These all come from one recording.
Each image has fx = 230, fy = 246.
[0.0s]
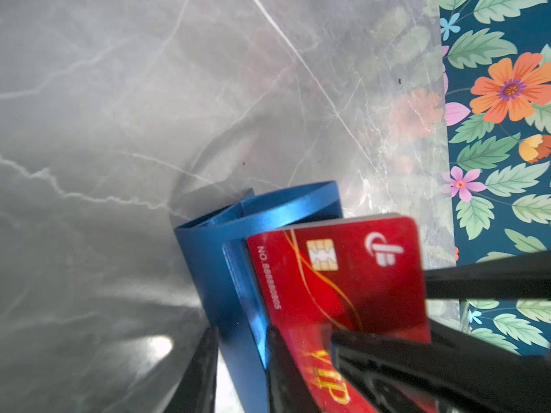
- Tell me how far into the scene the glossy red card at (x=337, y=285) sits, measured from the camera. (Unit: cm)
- 7.9 centimetres
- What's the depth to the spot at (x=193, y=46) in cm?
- 9.2 centimetres
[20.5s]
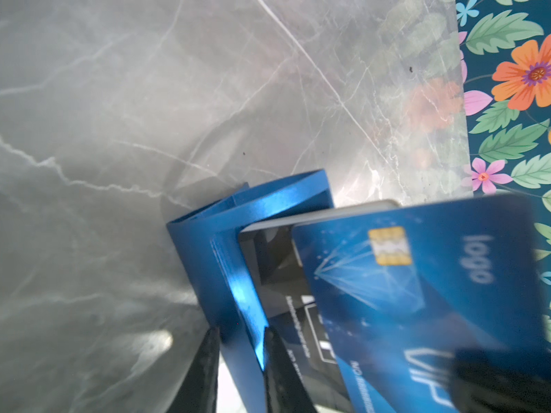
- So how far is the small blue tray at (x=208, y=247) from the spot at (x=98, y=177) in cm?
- 4.3 centimetres
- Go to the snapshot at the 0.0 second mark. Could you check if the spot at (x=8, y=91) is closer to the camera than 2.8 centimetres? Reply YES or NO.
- NO
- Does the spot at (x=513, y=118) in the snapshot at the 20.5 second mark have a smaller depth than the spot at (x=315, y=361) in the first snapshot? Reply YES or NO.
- NO
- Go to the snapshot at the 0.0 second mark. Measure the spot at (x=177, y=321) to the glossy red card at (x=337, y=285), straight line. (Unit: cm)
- 6.1 centimetres
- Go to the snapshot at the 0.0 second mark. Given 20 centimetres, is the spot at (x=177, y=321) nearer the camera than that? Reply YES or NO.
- YES
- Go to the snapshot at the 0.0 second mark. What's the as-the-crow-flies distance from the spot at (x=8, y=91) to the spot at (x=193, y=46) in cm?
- 6.3 centimetres
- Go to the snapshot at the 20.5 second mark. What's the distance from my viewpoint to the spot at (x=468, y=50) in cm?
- 43.2 centimetres
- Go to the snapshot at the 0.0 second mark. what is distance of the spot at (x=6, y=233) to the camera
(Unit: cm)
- 5.2 centimetres
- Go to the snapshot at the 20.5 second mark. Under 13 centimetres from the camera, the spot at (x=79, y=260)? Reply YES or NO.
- YES
